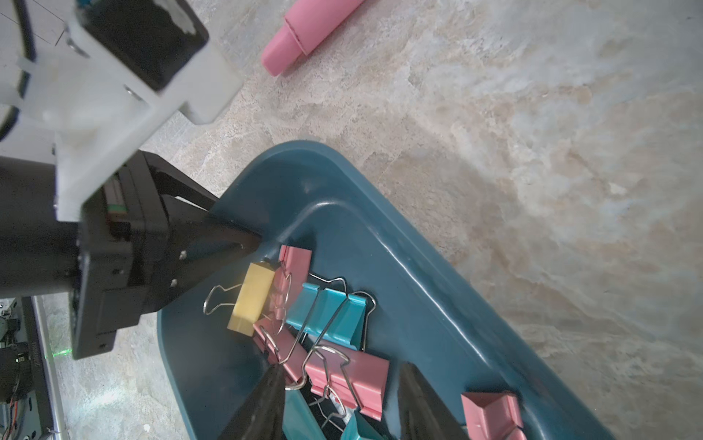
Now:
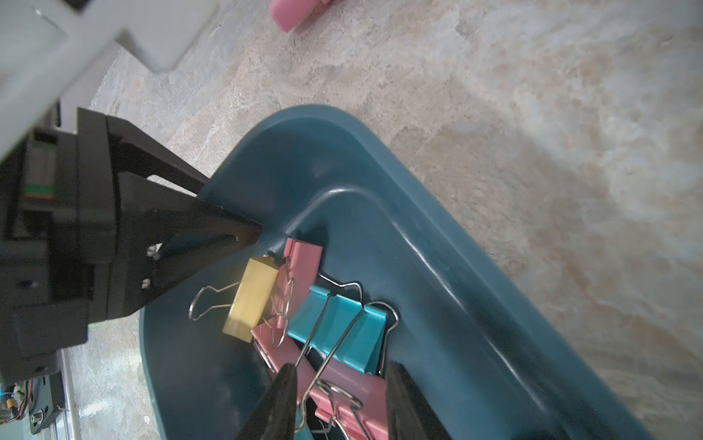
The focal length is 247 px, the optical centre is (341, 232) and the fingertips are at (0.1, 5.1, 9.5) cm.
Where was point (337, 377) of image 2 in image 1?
[327, 352]
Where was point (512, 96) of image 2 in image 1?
[450, 130]
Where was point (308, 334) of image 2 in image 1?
[302, 321]
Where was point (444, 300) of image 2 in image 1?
[410, 285]
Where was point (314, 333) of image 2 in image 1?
[308, 319]
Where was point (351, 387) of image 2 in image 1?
[340, 359]
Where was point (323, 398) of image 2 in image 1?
[317, 370]
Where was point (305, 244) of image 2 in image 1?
[297, 249]
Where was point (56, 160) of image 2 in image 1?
[120, 187]
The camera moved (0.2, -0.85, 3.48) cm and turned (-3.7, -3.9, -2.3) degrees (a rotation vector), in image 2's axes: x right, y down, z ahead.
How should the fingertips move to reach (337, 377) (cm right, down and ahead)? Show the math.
Same point in image 1: (327, 352)
Lens distortion: small
Without the rotation = (327, 352) rotated by (3.7, 3.9, 2.3) degrees = (340, 332)
Parallax in y = 332 − 377 = -45 px
Pixels from centre = 332 − 232 = 100 px
Depth = (focal length × move down − pixels from centre × move ahead) / parallax = (247 × (-0.85) − 100 × 3.48) / (-45) = (-209.95 − 348) / (-45) = -557.95 / (-45) = 12.4 cm
Right of the camera ≈ -0.2 cm
Down from the camera ≈ 6.8 cm
Offset = (right, down, depth) − fingertips = (-0.2, 6.8, 12.4) − (0.1, 5.1, 9.5) = (-0.3, 1.7, 2.9) cm
Between the fingers? no
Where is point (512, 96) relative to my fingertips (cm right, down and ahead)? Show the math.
Same point in image 1: (450, 130)
Lens distortion: small
Without the rotation = (450, 130) rotated by (3.7, 3.9, 2.3) degrees = (479, 112)
Parallax in x = 479 − 512 = -33 px
Pixels from centre = 479 − 341 = 138 px
Depth = (focal length × move right − pixels from centre × move ahead) / parallax = (247 × 0.2 − 138 × 3.48) / (-33) = (49.4 − 480.24) / (-33) = -430.84 / (-33) = 13.1 cm
Right of the camera ≈ 9.1 cm
Down from the camera ≈ -6.8 cm
Offset = (right, down, depth) − fingertips = (9.1, -6.8, 13.1) − (0.1, 5.1, 9.5) = (9.0, -11.9, 3.6) cm
Between the fingers? no
